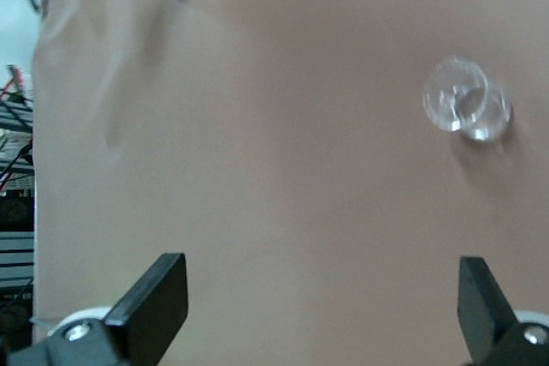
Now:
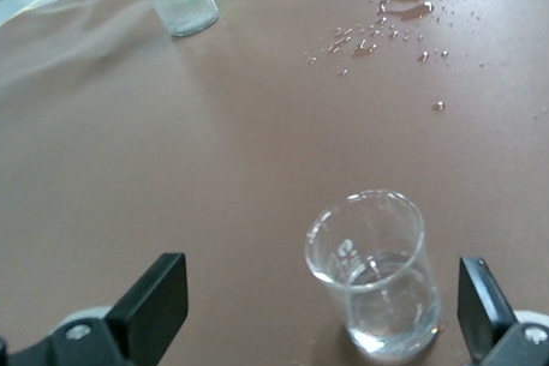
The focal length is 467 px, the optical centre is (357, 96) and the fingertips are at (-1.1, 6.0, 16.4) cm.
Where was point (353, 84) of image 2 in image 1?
out of view
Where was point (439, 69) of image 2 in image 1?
out of view
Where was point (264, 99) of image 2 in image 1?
[301, 13]
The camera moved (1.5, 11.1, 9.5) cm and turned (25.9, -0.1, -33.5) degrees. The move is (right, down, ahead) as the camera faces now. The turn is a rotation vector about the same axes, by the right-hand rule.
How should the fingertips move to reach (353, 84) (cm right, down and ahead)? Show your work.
Same point in image 1: out of view, so can't triangulate
Depth by eye ≈ 39.5 cm
Right of the camera = (x - centre x) × depth / focal length = (353 - 357) × 39.5 / 467 = -0.3 cm
Down from the camera = (y - centre y) × depth / focal length = (84 - 96) × 39.5 / 467 = -1.0 cm
From the fingertips = (right, down, depth) - fingertips = (-0.3, -1.0, 39.5) - (-1.1, 6.0, 16.4) = (0.8, -7.0, 23.1) cm
Would the fingertips close on that exact spot? no
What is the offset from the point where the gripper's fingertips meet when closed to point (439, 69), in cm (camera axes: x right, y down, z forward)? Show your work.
Same point in image 1: out of view, so can't triangulate
Depth by eye ≈ 38.3 cm
Right of the camera = (x - centre x) × depth / focal length = (439 - 357) × 38.3 / 467 = 6.7 cm
Down from the camera = (y - centre y) × depth / focal length = (69 - 96) × 38.3 / 467 = -2.2 cm
From the fingertips = (right, down, depth) - fingertips = (6.7, -2.2, 38.3) - (-1.1, 6.0, 16.4) = (7.8, -8.2, 21.9) cm
Would the fingertips close on that exact spot? no
